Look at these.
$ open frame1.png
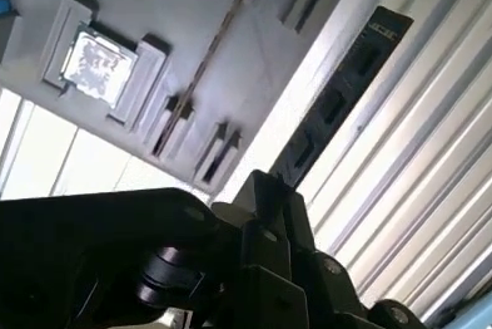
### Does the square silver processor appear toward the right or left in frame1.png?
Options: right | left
left

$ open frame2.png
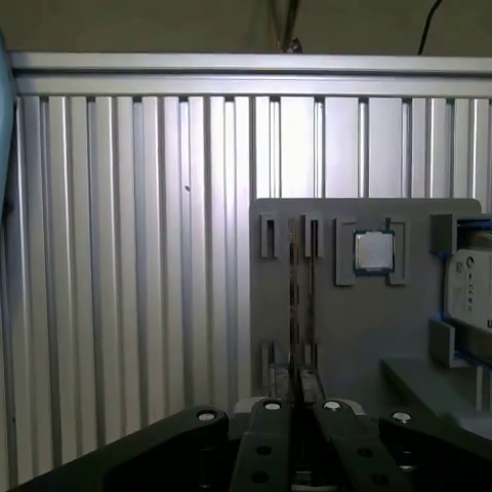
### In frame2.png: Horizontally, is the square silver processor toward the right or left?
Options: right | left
right

